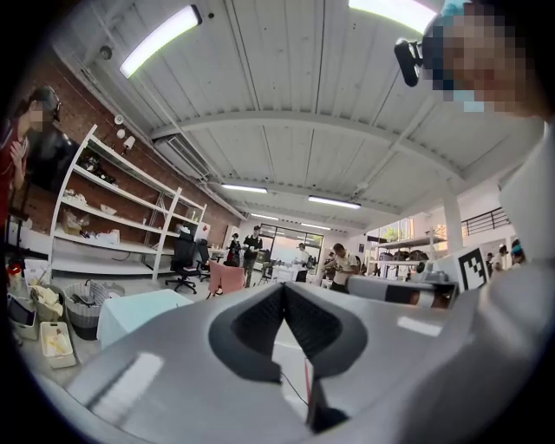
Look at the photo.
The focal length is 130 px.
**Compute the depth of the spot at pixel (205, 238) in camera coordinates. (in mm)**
3494 mm or so.

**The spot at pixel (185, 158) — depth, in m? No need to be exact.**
Roughly 2.19 m.

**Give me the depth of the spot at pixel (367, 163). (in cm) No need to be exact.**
The spot at pixel (367, 163) sits about 180 cm away.

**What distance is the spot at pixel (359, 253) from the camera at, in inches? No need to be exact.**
Somewhere near 205 in.

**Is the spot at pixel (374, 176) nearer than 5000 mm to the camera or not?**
yes

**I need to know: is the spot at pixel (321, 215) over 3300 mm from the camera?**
yes

